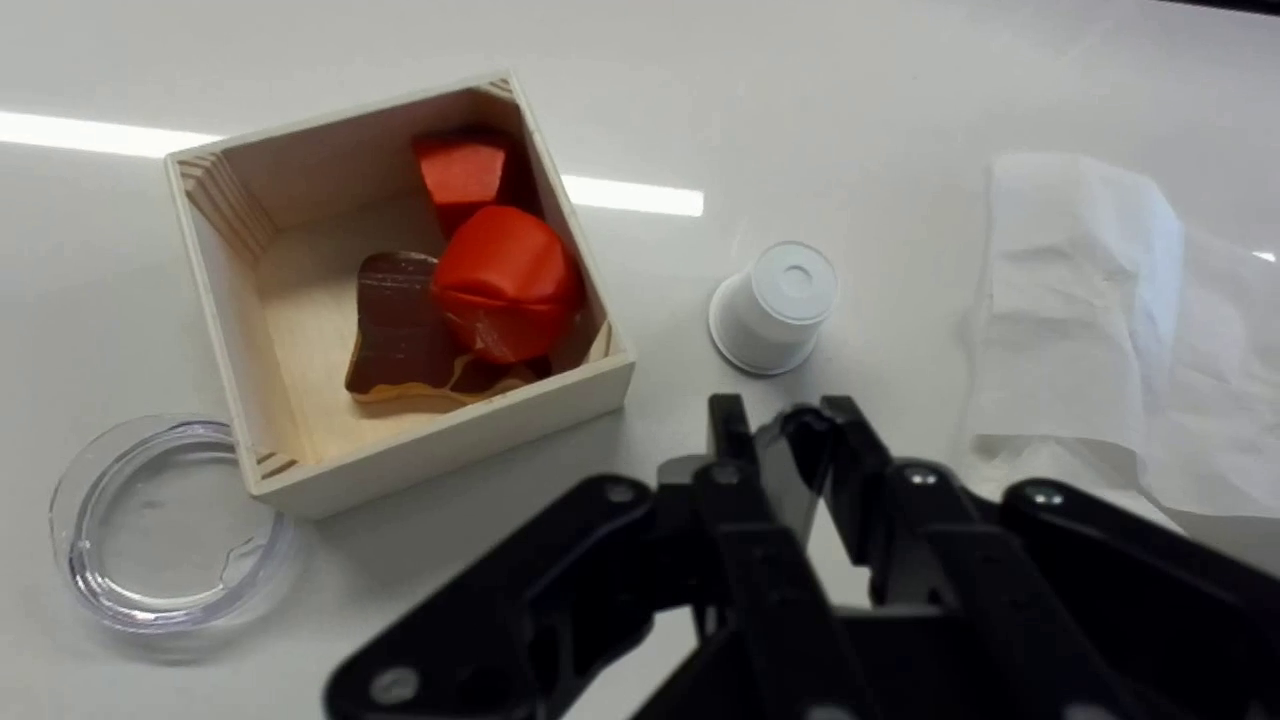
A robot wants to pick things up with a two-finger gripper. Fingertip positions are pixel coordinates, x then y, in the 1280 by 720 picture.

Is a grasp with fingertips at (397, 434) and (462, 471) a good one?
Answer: No

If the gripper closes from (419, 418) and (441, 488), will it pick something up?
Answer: Yes

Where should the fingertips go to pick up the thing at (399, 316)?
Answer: [[420, 411], [442, 495]]

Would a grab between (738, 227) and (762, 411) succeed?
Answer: Yes

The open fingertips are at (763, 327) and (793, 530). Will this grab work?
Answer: No

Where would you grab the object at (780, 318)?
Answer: [[706, 274], [829, 357]]

